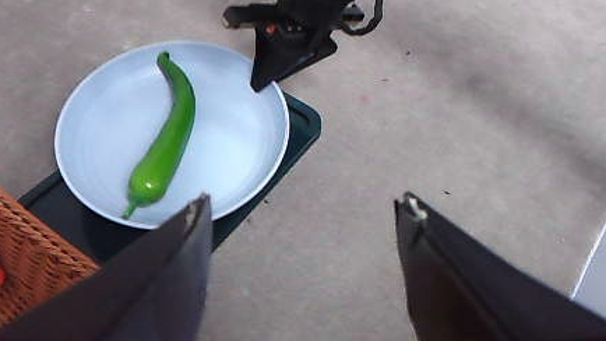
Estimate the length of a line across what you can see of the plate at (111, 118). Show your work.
Actual span ≈ 21.2 cm
Opposite edges: (55, 151), (288, 115)
Span in pixels = sqrt((288 - 55)^2 + (151 - 115)^2) = 236 px
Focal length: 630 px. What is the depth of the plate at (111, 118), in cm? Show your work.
Depth = focal length * actual span / span in pixels = 630 * 21.2 / 236 = 56.6 cm
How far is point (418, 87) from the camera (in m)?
0.68
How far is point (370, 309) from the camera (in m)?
0.51
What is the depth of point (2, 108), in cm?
63.4
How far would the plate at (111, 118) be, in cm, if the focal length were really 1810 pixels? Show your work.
Depth = focal length * actual span / span in pixels = 1810 * 21.2 / 236 = 162.6 cm
